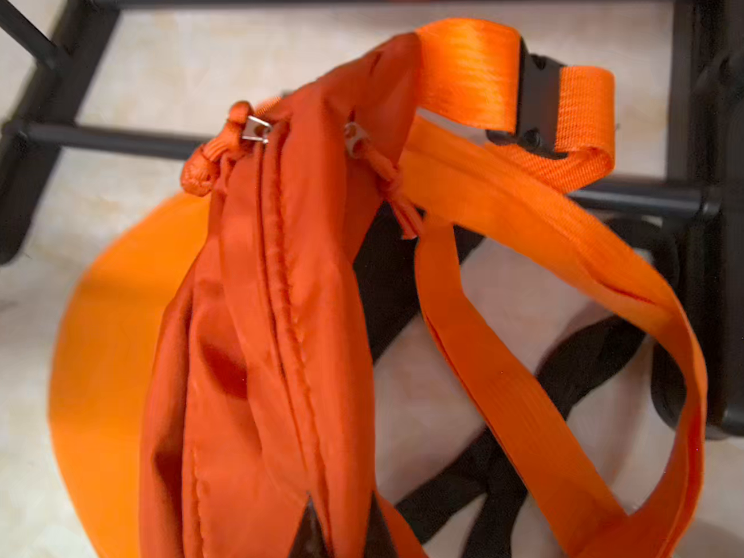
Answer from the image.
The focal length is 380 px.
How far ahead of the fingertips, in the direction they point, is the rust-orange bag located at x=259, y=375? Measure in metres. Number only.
0.015
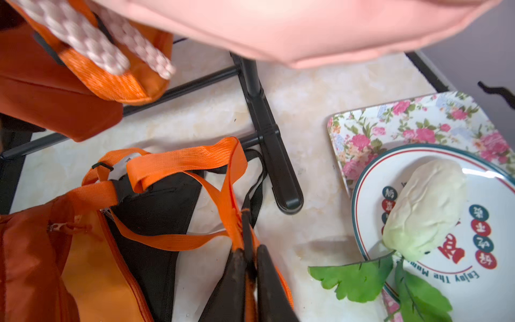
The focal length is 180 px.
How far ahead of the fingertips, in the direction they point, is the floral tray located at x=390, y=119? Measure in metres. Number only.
0.234
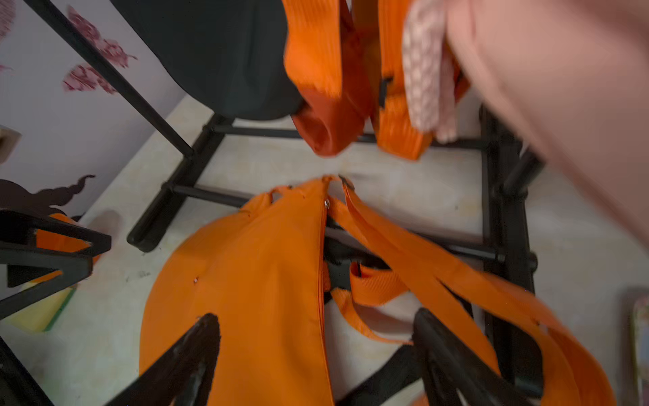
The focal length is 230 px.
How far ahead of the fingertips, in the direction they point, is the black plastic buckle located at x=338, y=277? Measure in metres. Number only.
0.153
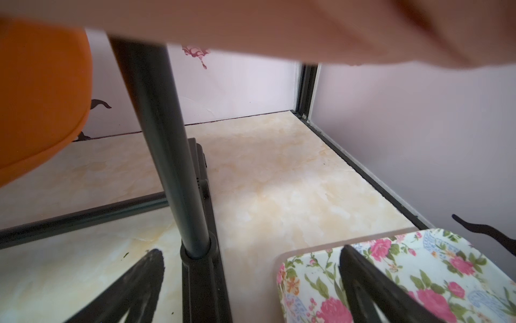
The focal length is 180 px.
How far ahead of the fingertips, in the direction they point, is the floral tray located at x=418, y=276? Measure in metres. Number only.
0.054
